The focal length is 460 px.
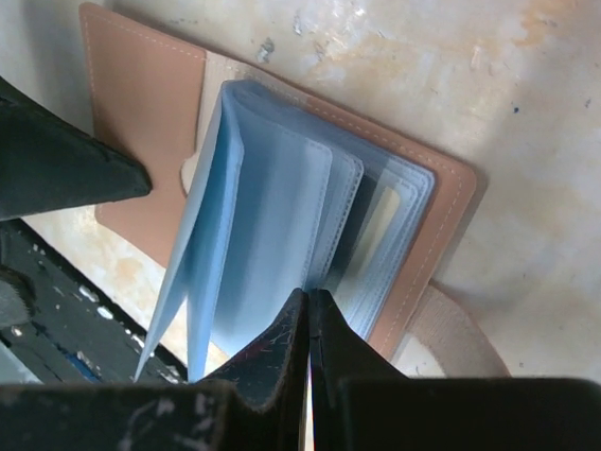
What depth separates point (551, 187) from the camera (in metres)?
0.120

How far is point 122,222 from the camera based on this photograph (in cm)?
22.6

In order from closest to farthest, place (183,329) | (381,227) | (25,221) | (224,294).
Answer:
(381,227)
(224,294)
(183,329)
(25,221)

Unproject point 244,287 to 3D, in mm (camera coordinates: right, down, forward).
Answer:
(-20, 22, 168)

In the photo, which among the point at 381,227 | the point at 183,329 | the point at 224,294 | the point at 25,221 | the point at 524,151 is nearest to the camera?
the point at 524,151

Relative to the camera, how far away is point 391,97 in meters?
0.136

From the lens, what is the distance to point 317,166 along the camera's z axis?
13.5 cm

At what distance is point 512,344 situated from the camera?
140mm

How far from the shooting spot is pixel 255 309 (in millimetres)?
168

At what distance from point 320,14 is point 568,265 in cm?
10.3

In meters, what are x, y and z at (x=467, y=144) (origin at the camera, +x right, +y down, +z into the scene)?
(0.048, -0.023, 0.129)

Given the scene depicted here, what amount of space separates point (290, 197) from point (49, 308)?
231mm

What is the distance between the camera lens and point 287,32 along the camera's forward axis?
148mm

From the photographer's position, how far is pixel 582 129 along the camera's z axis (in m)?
0.112

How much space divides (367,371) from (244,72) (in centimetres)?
11.7

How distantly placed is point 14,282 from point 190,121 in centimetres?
8.7

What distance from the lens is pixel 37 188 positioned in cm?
20.4

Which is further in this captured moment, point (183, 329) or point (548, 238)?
point (183, 329)

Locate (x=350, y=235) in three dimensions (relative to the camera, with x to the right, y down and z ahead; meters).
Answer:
(0.016, 0.003, 0.149)

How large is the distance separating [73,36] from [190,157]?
8.0 centimetres

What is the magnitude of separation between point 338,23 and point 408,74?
27 mm

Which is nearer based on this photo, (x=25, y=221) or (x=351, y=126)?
(x=351, y=126)

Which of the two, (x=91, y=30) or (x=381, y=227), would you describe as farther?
(x=91, y=30)
